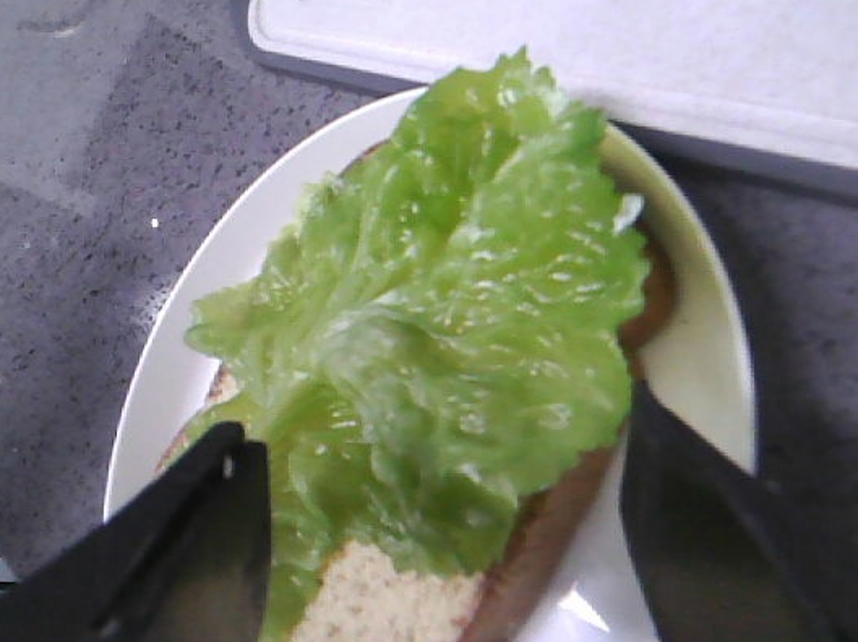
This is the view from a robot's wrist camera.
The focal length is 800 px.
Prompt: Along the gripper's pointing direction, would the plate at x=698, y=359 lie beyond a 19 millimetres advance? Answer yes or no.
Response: Yes.

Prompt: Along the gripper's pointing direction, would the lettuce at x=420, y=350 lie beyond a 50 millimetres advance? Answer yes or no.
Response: No.

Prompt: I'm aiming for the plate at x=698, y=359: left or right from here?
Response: Right.

